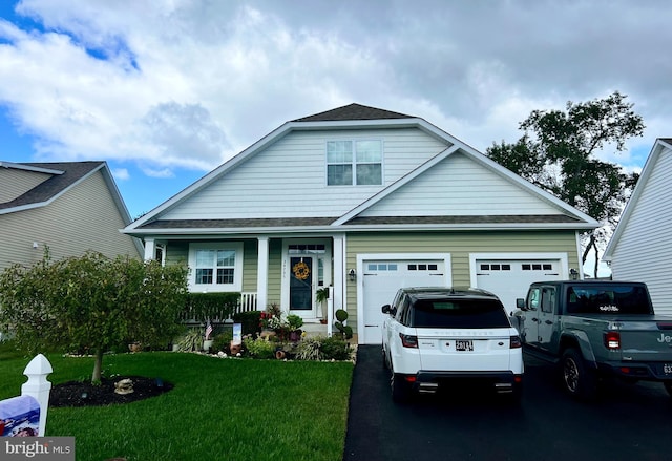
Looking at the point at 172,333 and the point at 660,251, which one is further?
the point at 660,251

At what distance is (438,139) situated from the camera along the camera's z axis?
13.7 metres

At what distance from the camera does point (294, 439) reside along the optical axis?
4574mm

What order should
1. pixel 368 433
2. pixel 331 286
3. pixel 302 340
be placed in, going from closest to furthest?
1. pixel 368 433
2. pixel 302 340
3. pixel 331 286

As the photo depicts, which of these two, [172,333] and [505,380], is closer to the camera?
[505,380]

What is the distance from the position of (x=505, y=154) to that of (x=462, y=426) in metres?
28.5

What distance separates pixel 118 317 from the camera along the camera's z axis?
645 cm

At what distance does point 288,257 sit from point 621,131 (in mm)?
26521

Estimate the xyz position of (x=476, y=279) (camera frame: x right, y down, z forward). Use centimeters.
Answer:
(396, 139, 1153)

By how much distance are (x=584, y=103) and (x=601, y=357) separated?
2844 cm

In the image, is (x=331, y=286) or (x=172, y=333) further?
(x=331, y=286)

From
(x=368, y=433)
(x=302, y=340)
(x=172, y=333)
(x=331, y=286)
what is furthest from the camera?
(x=331, y=286)

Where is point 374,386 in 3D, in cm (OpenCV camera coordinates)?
(68, 277, 723)

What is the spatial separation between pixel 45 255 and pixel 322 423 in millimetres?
5587

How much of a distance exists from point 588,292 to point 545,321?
89cm

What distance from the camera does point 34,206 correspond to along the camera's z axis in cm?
1591

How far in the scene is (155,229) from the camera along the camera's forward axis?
12.3 meters

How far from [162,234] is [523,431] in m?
10.8

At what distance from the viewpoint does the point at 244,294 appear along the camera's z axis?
12.2 m

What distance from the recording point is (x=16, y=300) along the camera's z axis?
21.1ft

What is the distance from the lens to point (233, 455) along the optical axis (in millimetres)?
4160

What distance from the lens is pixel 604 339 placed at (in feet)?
18.9

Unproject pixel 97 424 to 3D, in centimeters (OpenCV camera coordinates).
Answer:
(-299, 243, 510)
